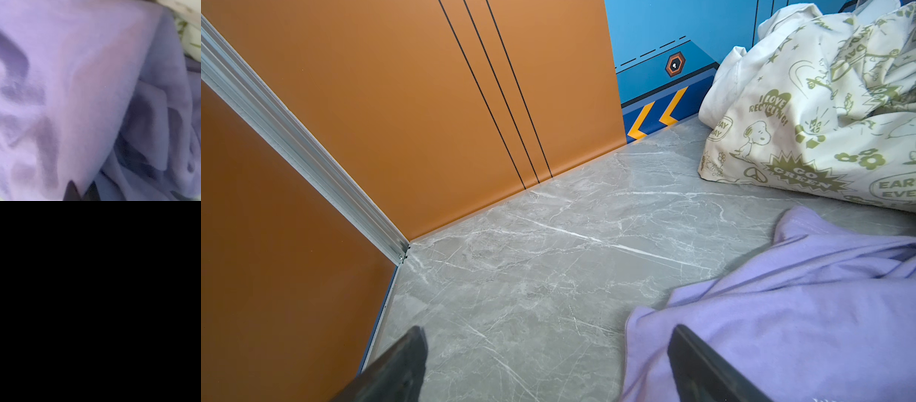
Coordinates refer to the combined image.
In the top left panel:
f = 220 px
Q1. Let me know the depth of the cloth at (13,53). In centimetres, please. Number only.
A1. 13.0

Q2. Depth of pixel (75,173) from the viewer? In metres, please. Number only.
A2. 0.093

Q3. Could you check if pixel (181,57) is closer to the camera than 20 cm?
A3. yes

